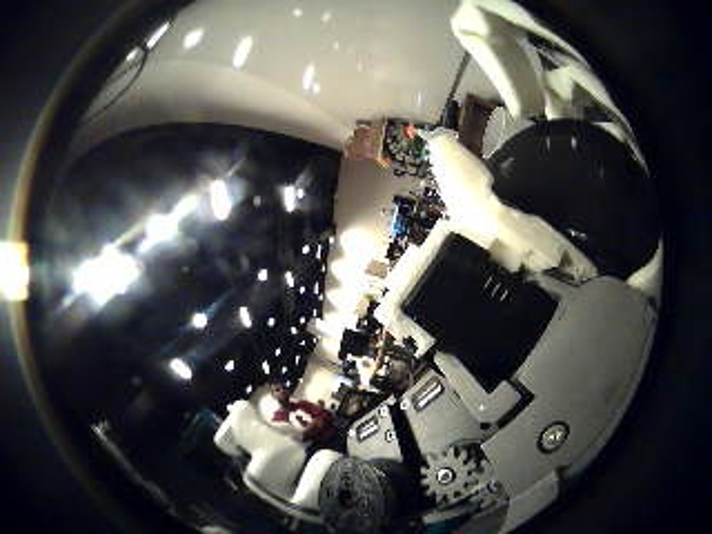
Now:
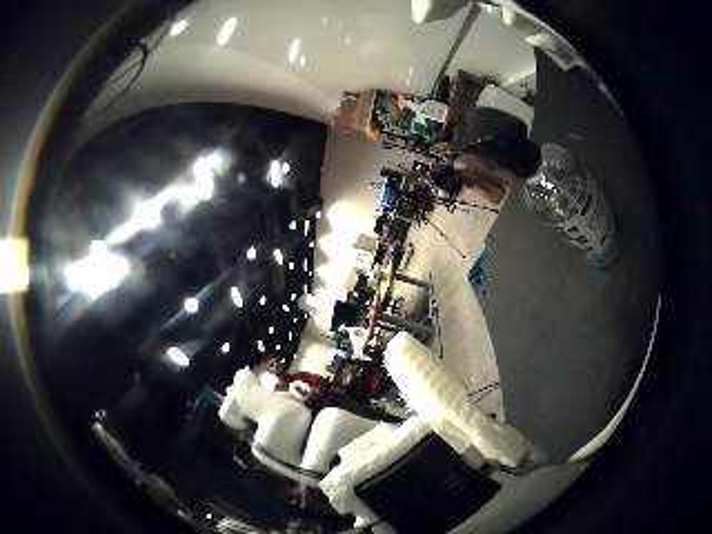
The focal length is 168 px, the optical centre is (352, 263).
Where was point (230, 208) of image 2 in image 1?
[243, 227]
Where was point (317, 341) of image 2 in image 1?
[324, 366]
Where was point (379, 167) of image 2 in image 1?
[391, 194]
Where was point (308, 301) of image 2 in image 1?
[317, 325]
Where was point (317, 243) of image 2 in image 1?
[328, 268]
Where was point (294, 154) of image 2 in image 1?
[309, 179]
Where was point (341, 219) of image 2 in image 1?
[353, 244]
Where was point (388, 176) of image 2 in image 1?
[399, 203]
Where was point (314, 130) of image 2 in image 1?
[329, 157]
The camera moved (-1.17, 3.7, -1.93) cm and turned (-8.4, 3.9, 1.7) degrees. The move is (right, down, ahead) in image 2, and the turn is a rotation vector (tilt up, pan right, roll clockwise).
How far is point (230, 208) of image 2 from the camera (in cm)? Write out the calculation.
In image 1: (243, 227)
Lens distortion: too large to triangulate
Depth by eye: about 298.2 cm
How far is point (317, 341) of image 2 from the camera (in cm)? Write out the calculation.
In image 1: (324, 366)
Lens distortion: too large to triangulate
Depth by eye: about 734.2 cm
